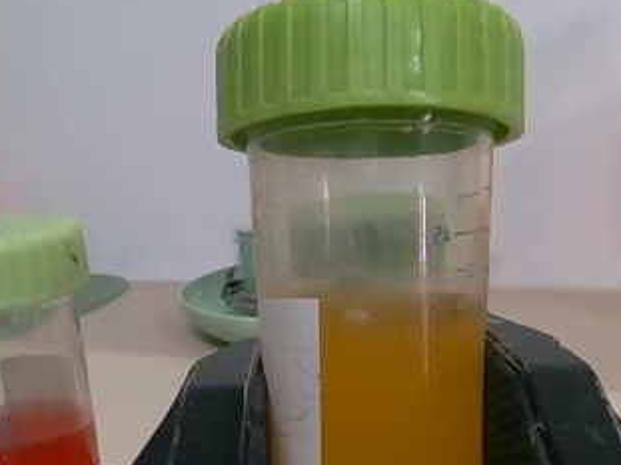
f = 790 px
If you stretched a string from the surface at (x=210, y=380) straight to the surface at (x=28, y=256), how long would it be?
Roughly 2.6 inches in a straight line.

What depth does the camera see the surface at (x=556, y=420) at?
It's about 2.7 inches away.

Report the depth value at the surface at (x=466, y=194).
The depth is 3.2 inches.

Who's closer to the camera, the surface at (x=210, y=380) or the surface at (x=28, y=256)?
Closer: the surface at (x=210, y=380)

